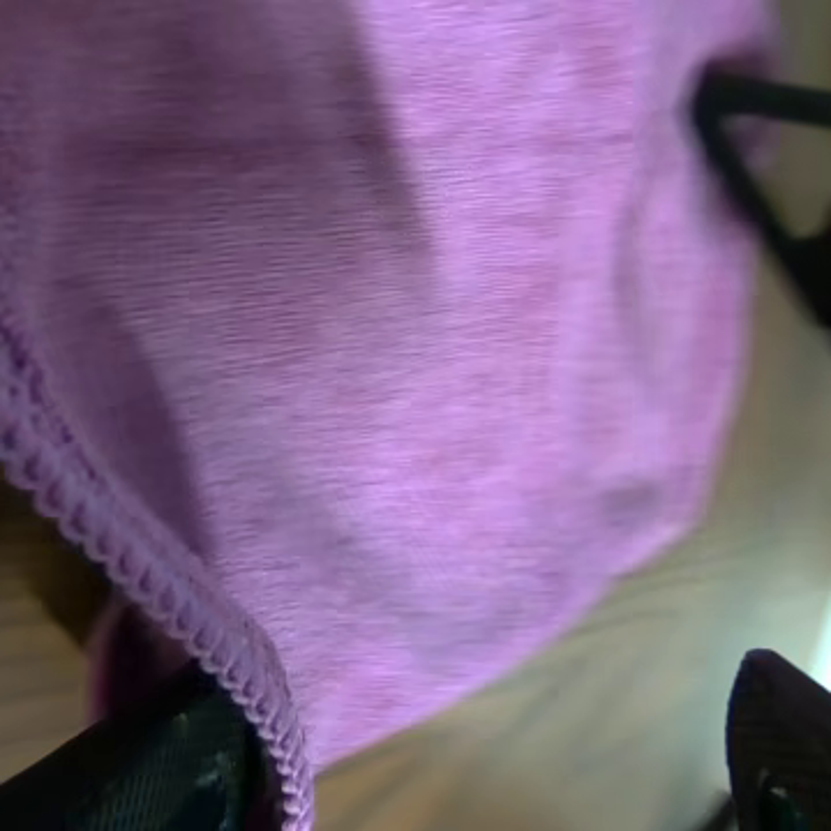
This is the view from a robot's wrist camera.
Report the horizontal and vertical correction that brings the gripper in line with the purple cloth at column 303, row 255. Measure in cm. Left by 3.2 cm / up by 4.0 cm
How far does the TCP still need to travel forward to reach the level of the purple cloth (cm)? Around 5.8 cm
